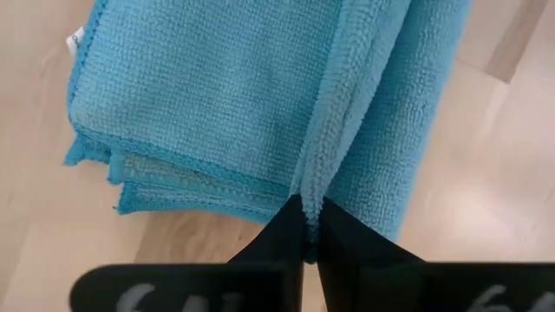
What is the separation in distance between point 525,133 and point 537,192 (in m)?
0.032

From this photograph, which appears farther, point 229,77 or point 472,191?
point 472,191

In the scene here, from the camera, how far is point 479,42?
0.404 feet

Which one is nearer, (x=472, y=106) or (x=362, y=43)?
(x=362, y=43)

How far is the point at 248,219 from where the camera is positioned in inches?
4.62

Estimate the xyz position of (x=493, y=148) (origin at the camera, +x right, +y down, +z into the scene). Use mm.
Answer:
(101, -5, 132)

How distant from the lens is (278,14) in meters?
0.112

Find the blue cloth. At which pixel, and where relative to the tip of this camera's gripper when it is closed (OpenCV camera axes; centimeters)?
[314,177], offset (0.2, -1.3, -1.1)

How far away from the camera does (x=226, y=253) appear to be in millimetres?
125

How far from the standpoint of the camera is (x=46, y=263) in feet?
0.383

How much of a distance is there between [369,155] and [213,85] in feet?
0.223

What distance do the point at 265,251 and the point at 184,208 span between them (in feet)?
0.208

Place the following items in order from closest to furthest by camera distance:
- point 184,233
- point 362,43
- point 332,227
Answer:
point 332,227, point 362,43, point 184,233

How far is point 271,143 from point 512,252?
0.447ft

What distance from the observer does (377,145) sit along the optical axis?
112 millimetres

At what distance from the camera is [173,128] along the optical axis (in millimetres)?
107

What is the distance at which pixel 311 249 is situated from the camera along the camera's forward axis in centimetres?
9.3

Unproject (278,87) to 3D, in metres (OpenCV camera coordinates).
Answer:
(0.000, -0.029, 0.115)
